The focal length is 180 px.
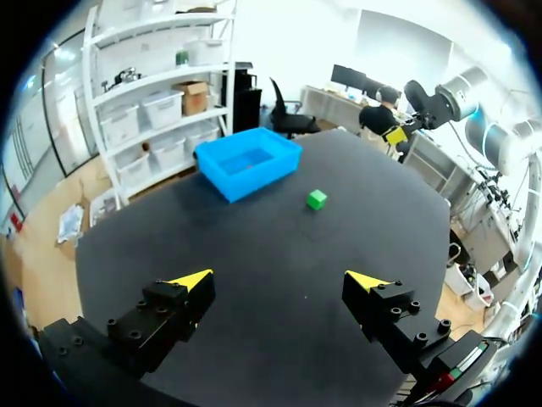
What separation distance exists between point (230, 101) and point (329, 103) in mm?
2159

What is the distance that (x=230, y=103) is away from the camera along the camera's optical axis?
4.324ft

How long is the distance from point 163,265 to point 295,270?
23.4 centimetres

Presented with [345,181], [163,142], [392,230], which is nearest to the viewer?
[392,230]

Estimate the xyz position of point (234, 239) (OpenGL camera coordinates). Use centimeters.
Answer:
(-8.2, -5.9, -31.9)

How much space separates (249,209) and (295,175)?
7.10 inches

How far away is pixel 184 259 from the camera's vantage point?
0.28 meters

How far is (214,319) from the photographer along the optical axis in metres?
0.22

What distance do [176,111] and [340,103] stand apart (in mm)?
2653

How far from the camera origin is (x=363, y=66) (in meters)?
2.10

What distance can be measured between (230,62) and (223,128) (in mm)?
672

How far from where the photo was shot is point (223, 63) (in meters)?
1.07

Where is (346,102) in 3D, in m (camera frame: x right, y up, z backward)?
(0.962, 1.488, -2.078)

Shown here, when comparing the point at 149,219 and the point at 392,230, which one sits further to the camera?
the point at 392,230

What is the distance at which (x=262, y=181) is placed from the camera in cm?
41.5

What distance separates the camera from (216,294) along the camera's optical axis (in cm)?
24.5

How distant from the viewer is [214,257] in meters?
0.29

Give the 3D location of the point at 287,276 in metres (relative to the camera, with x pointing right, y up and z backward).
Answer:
(0.015, -0.116, -0.283)

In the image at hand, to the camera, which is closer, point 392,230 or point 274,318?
point 274,318

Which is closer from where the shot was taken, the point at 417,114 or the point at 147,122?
the point at 417,114

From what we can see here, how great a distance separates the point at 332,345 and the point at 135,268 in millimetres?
359

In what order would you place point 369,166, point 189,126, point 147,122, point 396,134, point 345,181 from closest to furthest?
point 396,134 → point 345,181 → point 369,166 → point 147,122 → point 189,126

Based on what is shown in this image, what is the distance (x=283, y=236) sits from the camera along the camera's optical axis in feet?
1.11
